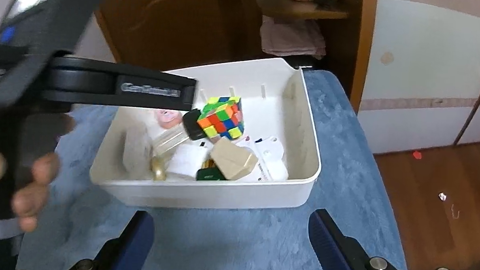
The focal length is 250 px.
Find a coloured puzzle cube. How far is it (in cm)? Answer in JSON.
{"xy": [220, 117], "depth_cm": 37.7}
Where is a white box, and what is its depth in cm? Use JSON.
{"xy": [272, 90], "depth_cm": 45.2}
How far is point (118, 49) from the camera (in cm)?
134.7
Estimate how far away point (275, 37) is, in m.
0.980
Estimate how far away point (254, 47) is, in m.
1.319
